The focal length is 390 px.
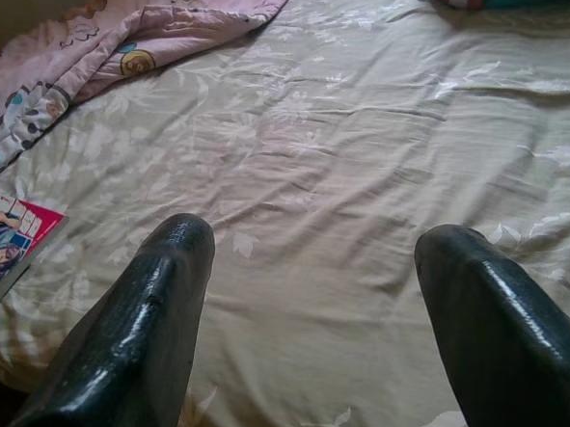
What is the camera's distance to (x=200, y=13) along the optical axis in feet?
2.76

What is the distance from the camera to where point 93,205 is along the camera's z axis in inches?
23.16

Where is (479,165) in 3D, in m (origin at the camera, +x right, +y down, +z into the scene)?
(0.269, -0.066, 0.521)

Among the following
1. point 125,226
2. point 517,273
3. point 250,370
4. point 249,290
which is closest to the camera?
point 517,273

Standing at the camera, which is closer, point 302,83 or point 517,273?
point 517,273

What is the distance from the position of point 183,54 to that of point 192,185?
1.313ft

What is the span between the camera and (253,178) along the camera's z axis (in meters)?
0.57

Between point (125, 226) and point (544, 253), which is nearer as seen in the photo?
point (544, 253)

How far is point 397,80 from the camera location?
67.6 centimetres

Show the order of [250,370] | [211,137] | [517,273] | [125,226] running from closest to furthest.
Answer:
[517,273]
[250,370]
[125,226]
[211,137]

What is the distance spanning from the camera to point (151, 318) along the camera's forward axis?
6.2cm

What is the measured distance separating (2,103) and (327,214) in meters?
0.69

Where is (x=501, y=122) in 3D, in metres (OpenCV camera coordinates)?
(0.326, -0.137, 0.570)

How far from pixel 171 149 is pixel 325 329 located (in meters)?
0.41

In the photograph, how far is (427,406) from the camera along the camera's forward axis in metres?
0.34

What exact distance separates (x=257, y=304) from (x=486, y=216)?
0.980ft

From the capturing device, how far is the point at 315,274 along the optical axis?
1.485ft

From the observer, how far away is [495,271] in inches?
2.74

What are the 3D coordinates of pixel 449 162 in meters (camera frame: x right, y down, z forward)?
(0.233, -0.072, 0.535)

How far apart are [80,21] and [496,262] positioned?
3.880 feet

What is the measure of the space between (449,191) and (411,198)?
51 mm

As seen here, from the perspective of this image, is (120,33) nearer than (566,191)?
No

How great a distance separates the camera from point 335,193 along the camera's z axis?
0.53 metres
